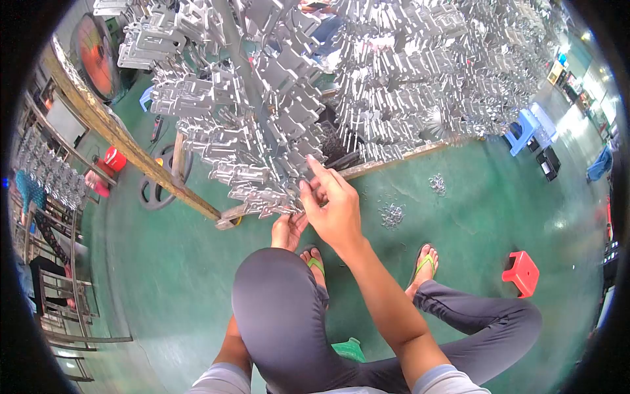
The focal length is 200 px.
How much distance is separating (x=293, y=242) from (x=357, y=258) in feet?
0.81

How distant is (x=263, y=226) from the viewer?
2.750ft

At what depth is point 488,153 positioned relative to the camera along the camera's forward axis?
92.1cm

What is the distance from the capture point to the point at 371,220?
798 millimetres

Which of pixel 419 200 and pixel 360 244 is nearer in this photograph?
pixel 360 244

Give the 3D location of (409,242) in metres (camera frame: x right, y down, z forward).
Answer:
(0.374, 0.194, 0.749)

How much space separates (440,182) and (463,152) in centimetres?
30.7

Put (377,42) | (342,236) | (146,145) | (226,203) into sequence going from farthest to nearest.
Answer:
(146,145) → (226,203) → (377,42) → (342,236)

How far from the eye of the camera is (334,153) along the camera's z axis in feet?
3.02

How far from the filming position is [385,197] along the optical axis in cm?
83.9

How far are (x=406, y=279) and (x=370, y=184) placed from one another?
43.7cm

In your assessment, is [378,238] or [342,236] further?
[378,238]

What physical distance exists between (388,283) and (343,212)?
5.93 inches

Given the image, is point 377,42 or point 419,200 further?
point 419,200

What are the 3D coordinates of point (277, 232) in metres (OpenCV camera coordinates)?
(-0.101, 0.095, 0.496)

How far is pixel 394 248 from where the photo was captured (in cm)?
74.4

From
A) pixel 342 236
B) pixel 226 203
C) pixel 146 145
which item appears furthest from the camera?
pixel 146 145

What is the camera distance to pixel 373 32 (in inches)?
13.75

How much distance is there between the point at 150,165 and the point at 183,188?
13.7cm

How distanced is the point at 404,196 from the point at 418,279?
372 millimetres

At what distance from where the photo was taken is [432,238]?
740 millimetres

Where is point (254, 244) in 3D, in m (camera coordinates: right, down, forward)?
(-0.263, 0.205, 0.795)

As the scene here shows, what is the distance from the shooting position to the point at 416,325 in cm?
27.6
